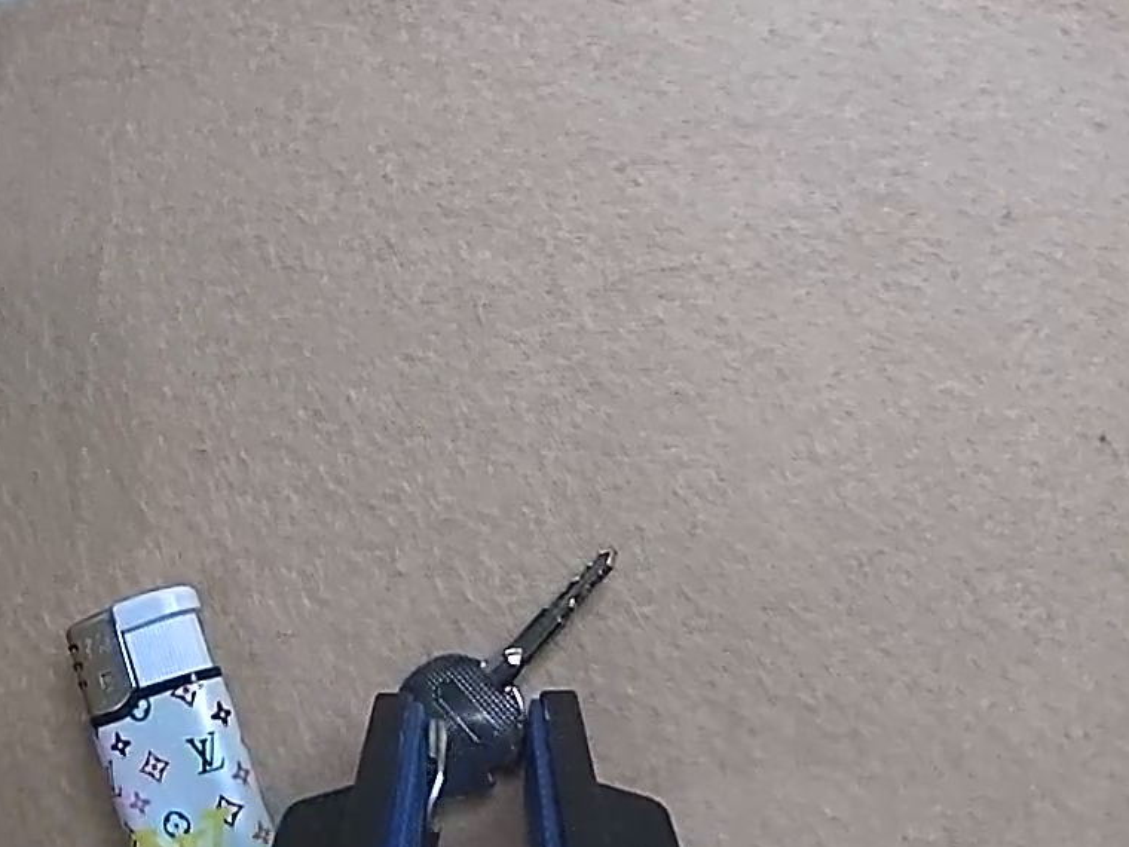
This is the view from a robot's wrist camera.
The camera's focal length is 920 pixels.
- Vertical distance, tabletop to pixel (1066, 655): 0.0 centimeters
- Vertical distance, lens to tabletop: 13.1 centimeters
